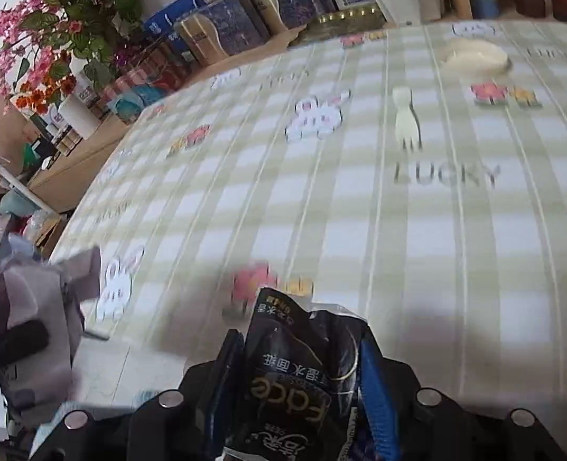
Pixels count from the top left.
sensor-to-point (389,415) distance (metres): 0.069
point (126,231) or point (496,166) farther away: point (126,231)
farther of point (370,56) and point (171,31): point (171,31)
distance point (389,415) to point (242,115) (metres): 0.452
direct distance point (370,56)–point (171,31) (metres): 0.758
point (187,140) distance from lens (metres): 0.490
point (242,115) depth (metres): 0.457
